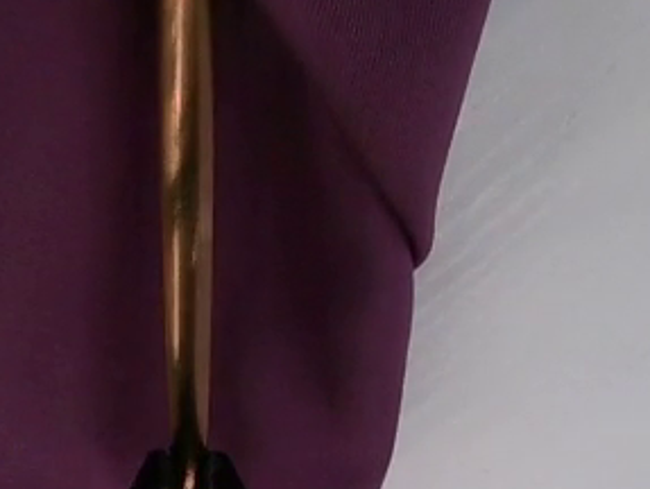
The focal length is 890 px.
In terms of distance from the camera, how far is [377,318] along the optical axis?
0.486 feet

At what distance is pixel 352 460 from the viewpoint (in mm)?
157

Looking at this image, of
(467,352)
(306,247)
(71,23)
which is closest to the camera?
(71,23)

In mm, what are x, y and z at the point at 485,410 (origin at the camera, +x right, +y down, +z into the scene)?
(34, 36, 194)

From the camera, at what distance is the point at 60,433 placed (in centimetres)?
13.9

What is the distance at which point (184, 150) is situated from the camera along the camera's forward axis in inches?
5.00

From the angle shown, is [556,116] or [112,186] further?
[556,116]

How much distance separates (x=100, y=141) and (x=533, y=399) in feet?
0.378

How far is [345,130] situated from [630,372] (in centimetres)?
10.2

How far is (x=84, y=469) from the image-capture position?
0.466 ft

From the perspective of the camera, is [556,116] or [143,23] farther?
[556,116]

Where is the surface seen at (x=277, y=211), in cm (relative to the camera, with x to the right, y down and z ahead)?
(-0.8, -0.5, 13.9)

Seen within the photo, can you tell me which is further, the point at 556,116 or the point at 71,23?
the point at 556,116

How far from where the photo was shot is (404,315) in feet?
0.499

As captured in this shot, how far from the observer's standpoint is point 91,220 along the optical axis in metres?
0.127

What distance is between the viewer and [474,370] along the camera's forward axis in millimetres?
186

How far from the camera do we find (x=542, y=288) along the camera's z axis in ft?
0.582

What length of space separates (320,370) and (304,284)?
1.5cm

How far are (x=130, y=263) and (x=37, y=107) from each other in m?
0.026

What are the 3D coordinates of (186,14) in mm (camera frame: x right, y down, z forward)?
(-18, -30, 119)

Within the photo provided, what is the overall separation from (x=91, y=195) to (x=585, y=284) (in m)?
0.100

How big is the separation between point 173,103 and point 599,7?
68 millimetres

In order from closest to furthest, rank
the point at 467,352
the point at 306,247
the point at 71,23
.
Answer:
the point at 71,23 → the point at 306,247 → the point at 467,352
